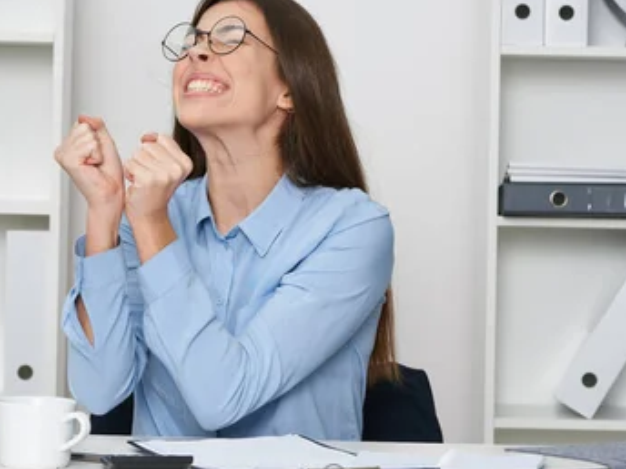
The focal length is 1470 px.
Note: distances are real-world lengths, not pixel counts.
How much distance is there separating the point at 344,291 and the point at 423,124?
1429mm

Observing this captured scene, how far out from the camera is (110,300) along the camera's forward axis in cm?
196

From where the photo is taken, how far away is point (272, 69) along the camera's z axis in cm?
225

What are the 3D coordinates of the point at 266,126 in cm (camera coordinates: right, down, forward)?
(-7, -17, 228)

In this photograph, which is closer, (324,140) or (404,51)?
(324,140)

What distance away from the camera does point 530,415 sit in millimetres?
3253

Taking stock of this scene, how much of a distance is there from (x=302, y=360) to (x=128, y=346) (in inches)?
9.4

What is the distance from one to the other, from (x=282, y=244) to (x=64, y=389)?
123 centimetres

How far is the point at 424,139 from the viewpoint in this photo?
3441 mm

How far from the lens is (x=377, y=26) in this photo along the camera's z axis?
3.44 metres

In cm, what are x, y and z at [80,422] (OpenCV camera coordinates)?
(-24, 20, 155)

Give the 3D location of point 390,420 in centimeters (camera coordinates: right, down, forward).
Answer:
(12, 29, 229)

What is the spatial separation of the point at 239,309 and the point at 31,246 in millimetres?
1090

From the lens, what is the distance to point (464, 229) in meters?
3.45

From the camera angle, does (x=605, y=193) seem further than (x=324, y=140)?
Yes

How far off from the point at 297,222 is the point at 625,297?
4.23ft

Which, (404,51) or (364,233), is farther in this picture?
(404,51)

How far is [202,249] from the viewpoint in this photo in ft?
7.36

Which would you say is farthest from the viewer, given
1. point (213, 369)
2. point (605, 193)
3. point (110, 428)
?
point (605, 193)

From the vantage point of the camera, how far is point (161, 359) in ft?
6.18

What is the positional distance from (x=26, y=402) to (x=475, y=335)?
195 cm

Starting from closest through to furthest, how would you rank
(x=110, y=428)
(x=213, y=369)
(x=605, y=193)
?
(x=213, y=369), (x=110, y=428), (x=605, y=193)

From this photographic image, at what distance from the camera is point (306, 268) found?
2079mm
